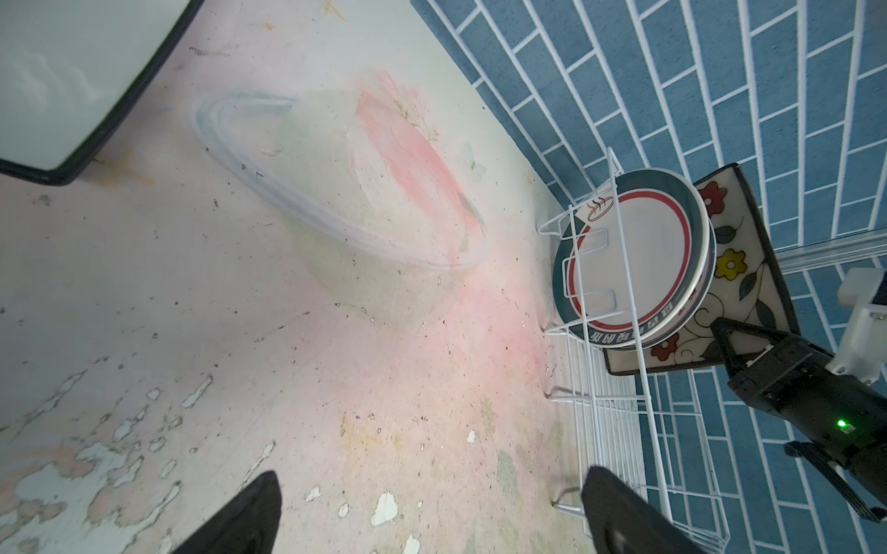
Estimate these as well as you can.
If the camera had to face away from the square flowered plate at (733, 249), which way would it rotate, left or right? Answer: left
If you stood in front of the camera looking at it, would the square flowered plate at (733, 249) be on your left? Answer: yes
